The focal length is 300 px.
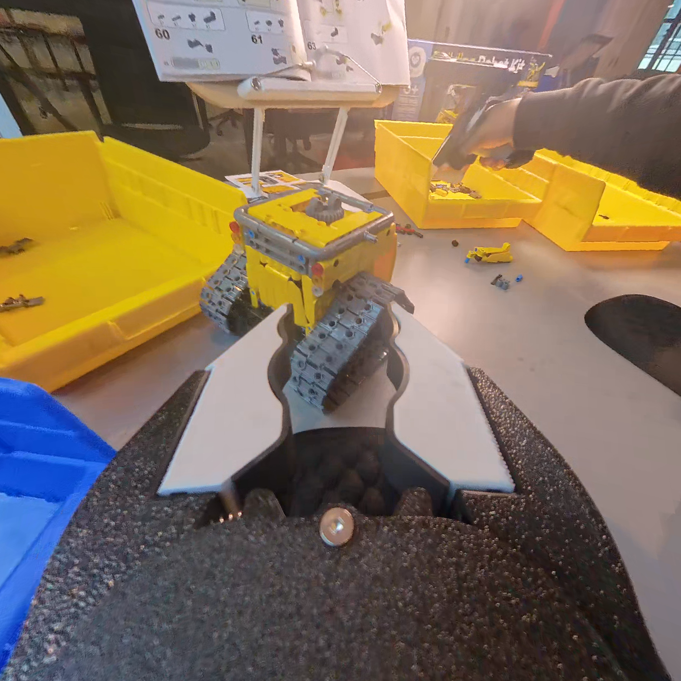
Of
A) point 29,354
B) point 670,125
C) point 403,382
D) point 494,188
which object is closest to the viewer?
point 403,382

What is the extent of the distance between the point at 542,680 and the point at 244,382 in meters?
0.080

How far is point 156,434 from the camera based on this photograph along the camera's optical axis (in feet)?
0.242

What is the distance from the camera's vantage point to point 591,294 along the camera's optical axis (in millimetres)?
378

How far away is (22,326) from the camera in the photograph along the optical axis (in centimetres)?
26.9

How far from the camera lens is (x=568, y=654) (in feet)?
0.129

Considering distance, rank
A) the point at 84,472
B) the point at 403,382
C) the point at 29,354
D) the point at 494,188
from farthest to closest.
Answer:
the point at 494,188 → the point at 29,354 → the point at 84,472 → the point at 403,382

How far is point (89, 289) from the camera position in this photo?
0.311m

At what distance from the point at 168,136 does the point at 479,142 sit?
6.425 feet

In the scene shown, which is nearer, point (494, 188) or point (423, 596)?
point (423, 596)

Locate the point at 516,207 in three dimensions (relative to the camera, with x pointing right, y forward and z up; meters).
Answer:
(0.282, 0.468, 0.212)

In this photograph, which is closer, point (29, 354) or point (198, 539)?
point (198, 539)

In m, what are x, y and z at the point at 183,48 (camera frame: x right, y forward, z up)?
(-0.163, 0.310, 0.304)

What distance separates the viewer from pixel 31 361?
191 millimetres

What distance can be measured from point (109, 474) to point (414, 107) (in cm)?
79.5

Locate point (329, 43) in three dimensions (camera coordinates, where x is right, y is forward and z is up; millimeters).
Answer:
(-13, 387, 390)

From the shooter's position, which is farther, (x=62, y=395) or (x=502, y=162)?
(x=502, y=162)

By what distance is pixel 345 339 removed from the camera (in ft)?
0.696

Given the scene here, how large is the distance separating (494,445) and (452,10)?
2.763ft

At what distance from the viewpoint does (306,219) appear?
208 mm

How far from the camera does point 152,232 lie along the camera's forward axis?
39.6 centimetres

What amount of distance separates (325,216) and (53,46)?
4.530 m

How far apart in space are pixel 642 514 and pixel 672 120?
1.226ft
